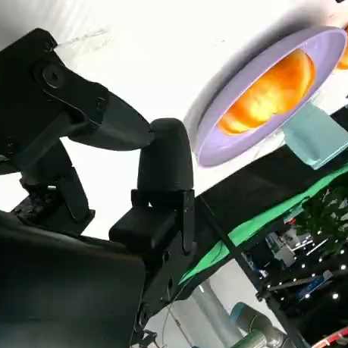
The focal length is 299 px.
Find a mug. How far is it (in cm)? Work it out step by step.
Location: (317, 136)
Endpoints: (296, 155), (333, 119)
Size in pixels = √((333 − 296)² + (155 − 119)²) = 52 px
Real size ≈ 8.2 cm
Distance = focal length × real size ÷ size in pixels = 299 × 8.2 ÷ 52 = 47.1 cm
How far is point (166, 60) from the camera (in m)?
0.204
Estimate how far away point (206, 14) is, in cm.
19.0
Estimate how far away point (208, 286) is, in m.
1.658
